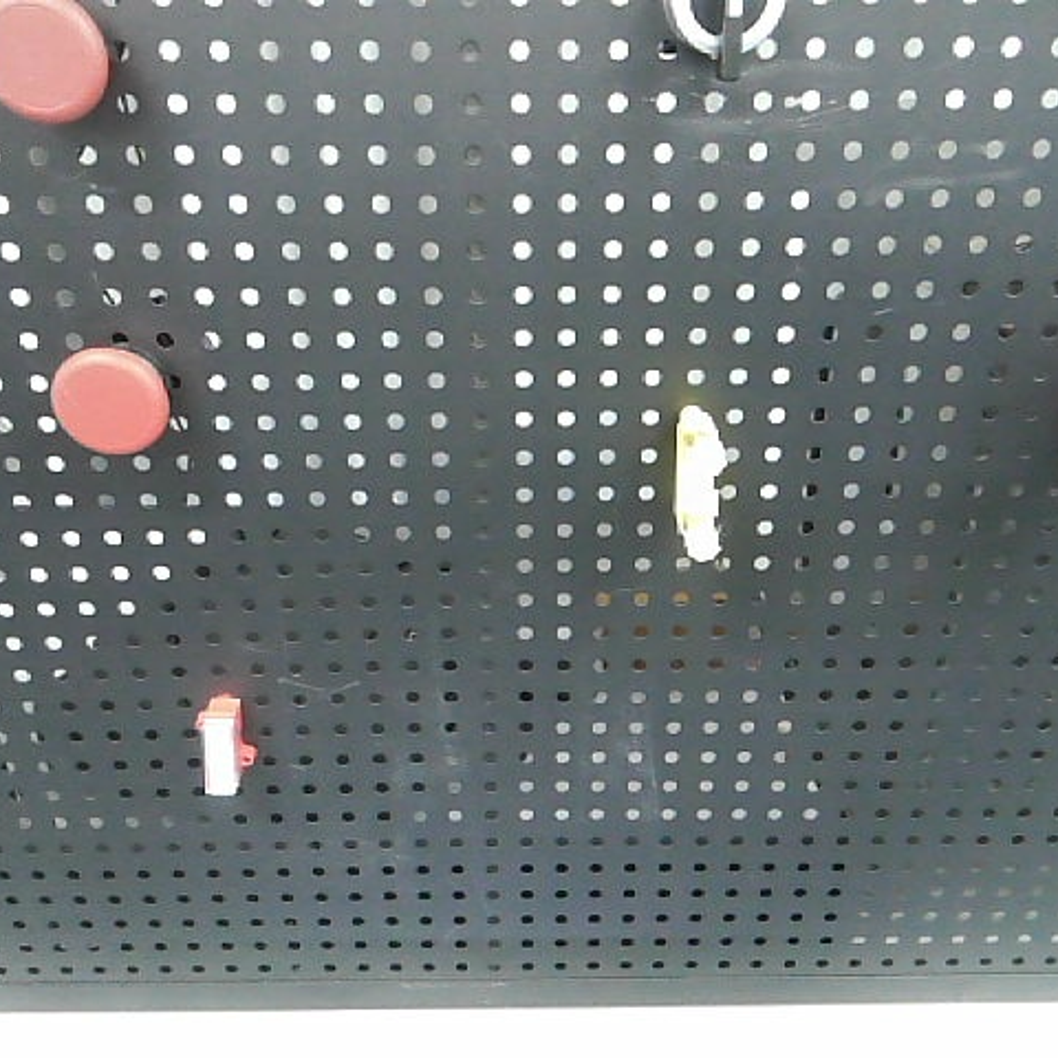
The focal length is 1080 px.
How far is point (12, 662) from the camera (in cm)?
44.7
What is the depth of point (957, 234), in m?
0.379
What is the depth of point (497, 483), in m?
0.416
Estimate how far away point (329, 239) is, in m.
0.371
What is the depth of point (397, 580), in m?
0.434
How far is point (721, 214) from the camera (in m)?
0.371
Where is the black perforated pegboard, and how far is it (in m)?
(340, 503), 0.416 m
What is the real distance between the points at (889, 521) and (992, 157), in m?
0.137
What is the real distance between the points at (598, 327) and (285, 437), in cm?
12.3
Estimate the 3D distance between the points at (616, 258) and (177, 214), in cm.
15.0
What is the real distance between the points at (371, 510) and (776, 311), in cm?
16.8
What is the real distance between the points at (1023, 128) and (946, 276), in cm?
5.3
